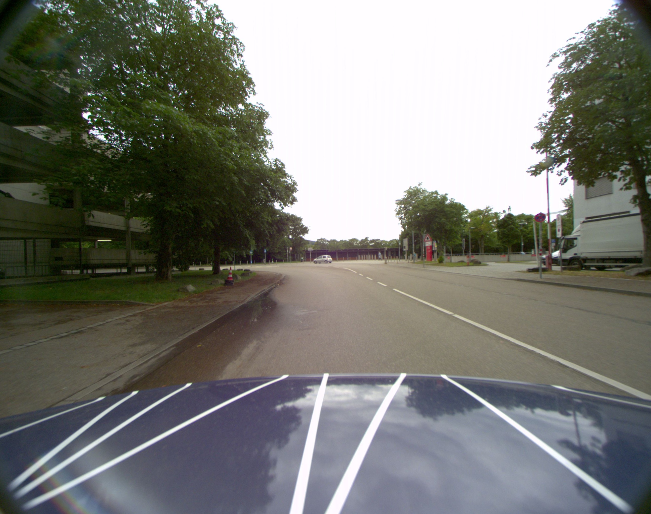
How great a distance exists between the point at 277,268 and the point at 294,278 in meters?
15.1

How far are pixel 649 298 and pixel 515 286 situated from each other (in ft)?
11.9

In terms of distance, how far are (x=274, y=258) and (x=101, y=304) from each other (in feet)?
165

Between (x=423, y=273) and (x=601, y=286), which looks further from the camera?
(x=423, y=273)

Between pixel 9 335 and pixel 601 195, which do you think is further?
pixel 601 195

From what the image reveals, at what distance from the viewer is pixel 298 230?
6935 cm

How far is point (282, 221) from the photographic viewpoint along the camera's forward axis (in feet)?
56.5

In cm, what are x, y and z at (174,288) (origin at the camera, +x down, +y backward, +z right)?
(138, -1087, -722)

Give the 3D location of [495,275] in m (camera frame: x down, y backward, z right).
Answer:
(0.96, -13.74, 10.12)

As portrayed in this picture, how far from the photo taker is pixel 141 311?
23.2 ft

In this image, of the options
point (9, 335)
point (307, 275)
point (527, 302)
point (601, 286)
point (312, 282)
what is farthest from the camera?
point (307, 275)

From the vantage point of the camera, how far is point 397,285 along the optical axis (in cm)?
1186

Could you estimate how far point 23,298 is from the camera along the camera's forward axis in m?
7.73

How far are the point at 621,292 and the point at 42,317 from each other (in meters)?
17.3

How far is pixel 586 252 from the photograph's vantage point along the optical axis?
15531 mm

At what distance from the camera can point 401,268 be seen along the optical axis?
23763mm

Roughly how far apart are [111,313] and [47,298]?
3337 mm

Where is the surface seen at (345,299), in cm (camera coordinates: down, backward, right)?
(155, -893, 75)

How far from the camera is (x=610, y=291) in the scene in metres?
7.51

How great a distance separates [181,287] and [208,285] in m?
1.48

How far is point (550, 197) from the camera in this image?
523 inches

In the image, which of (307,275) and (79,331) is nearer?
(79,331)

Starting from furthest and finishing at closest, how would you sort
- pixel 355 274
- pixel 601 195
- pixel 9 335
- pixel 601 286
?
pixel 601 195
pixel 355 274
pixel 601 286
pixel 9 335
